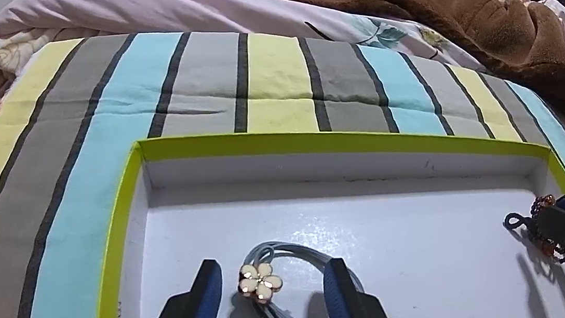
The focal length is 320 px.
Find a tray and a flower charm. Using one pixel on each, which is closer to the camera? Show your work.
Tray: at (412, 211), depth ≈ 16.2 cm
Flower charm: at (256, 281), depth ≈ 11.6 cm
Comparison: 11.6 < 16.2
Answer: flower charm
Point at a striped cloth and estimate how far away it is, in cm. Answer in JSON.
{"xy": [14, 260], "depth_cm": 12.1}
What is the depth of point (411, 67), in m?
0.259
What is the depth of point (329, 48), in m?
0.257
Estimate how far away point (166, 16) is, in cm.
37.5
